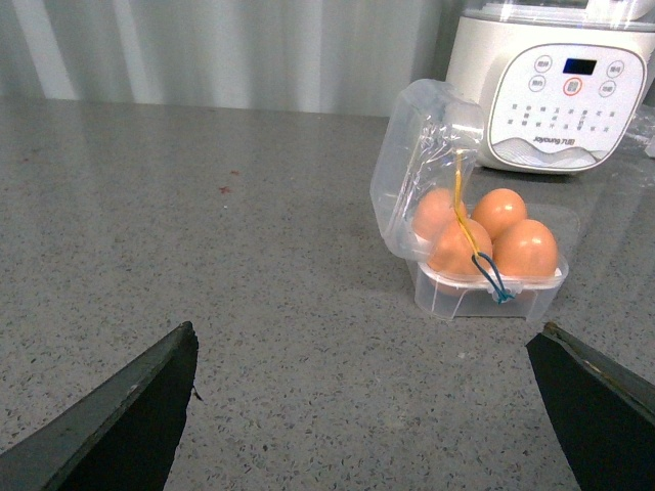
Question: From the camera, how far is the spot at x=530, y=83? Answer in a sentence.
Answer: The depth is 42.7 centimetres.

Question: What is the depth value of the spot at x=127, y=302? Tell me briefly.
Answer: About 27.3 centimetres.

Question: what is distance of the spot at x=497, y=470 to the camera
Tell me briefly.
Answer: About 18.3 centimetres.

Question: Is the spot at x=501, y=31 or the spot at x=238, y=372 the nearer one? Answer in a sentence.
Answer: The spot at x=238, y=372 is nearer.

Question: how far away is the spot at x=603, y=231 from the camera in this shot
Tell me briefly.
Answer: Roughly 39.9 centimetres from the viewpoint.

